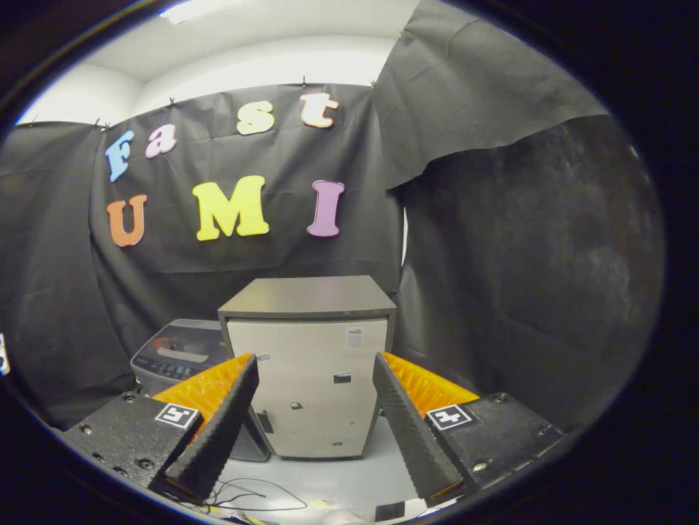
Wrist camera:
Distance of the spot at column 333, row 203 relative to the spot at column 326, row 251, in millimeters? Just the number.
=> 256
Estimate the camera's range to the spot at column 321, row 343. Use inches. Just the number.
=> 18.2
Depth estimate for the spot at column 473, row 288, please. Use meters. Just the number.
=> 0.640
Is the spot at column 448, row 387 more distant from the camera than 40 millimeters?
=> Yes.
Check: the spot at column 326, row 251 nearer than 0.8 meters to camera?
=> No.
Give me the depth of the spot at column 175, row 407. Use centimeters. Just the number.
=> 5.7
